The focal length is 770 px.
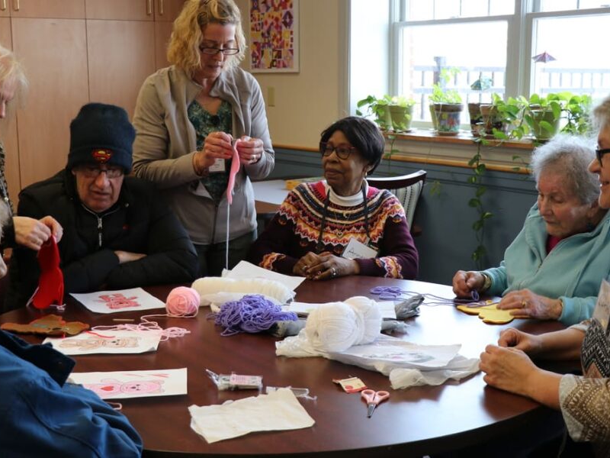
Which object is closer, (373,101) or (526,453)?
(526,453)

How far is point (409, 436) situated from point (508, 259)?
112cm

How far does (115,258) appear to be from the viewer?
2392 mm

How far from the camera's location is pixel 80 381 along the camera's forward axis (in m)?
1.64

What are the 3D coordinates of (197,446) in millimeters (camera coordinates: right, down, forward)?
(-190, 386, 1359)

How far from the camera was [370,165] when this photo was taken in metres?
2.85

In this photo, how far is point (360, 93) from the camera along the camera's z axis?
4.56 m

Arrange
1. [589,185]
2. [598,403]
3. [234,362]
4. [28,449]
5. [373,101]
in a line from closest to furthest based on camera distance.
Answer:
[28,449]
[598,403]
[234,362]
[589,185]
[373,101]

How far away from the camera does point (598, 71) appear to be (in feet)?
12.2

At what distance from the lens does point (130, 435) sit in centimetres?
133

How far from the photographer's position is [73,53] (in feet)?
16.8

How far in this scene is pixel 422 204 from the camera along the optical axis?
4.28 metres

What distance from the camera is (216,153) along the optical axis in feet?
8.42

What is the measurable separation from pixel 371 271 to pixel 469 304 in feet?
1.43

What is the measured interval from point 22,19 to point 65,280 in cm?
318

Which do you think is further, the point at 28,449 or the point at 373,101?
the point at 373,101

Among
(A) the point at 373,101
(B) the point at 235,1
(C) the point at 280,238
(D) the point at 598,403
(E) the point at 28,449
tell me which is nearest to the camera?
(E) the point at 28,449

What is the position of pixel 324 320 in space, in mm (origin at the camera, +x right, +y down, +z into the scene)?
(45, 213, 1777)

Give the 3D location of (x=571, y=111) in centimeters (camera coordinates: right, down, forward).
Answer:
(122, -53, 352)

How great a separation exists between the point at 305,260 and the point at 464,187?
174 centimetres

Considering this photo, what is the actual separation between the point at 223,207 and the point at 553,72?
1.99 m

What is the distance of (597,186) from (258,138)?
126cm

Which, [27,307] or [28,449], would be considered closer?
[28,449]
